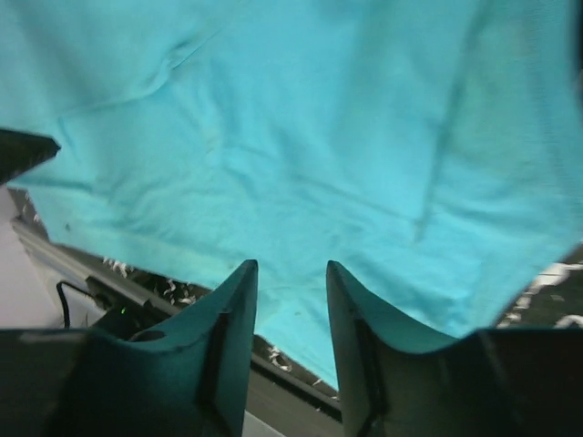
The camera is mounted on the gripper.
The spot at (544, 311) and the spot at (471, 417): distance, in cm?
Approximately 22.4 cm.
What's farther from the viewpoint: the spot at (123, 71) or the spot at (344, 105)?
The spot at (123, 71).
Check whether the distance from the camera to the spot at (329, 86) exceeds 10 cm.
Yep.
